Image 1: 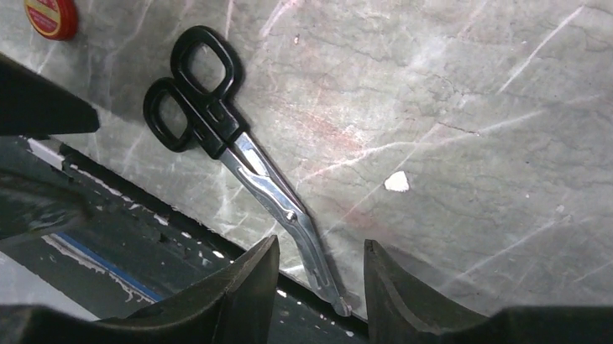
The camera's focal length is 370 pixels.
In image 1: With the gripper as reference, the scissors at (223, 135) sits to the left.
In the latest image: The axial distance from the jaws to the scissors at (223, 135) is 5 cm.
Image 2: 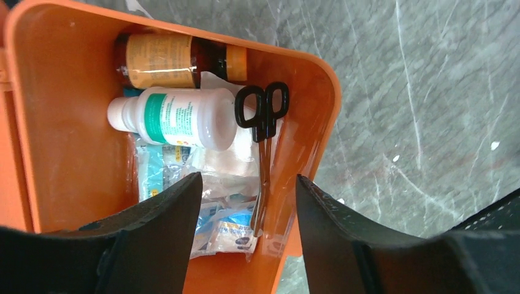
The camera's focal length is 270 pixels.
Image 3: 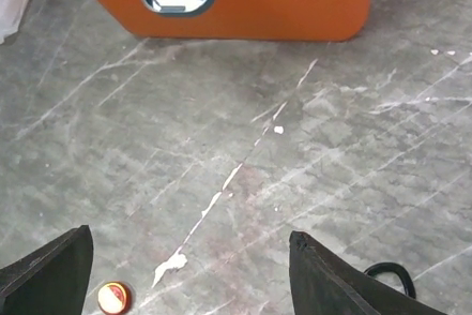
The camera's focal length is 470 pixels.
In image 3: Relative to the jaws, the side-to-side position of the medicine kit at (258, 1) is 4 cm to the right.
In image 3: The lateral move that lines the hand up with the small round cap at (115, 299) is 6 cm to the left.
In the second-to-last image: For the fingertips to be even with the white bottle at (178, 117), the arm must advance 5 cm.
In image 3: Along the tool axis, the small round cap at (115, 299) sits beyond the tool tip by 8 cm.
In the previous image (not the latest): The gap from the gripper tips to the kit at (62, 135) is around 12 cm.
